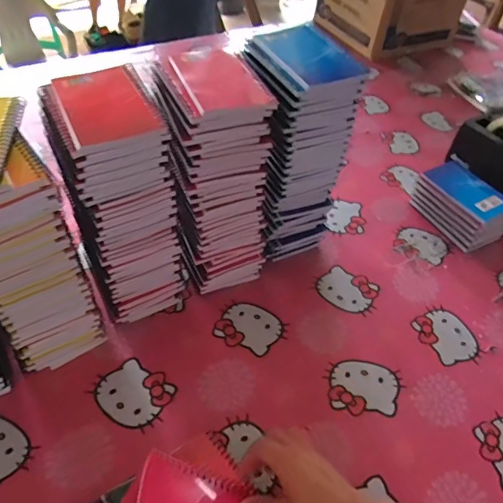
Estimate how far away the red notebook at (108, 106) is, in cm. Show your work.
Opposite edges: (69, 135), (153, 107)
Actual span ≈ 8.7 cm
Apparent span = sqrt((153 - 69)^2 + (135 - 107)^2) = 89 px
Focal length ≈ 440 px
Depth = focal length * actual span / apparent span = 440 * 8.7 / 89 = 43.0 cm
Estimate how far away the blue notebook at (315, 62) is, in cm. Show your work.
Opposite edges: (246, 47), (369, 74)
Actual span ≈ 14.4 cm
Apparent span = sqrt((369 - 246)^2 + (74 - 47)^2) = 126 px
Depth = focal length * actual span / apparent span = 440 * 14.4 / 126 = 50.3 cm
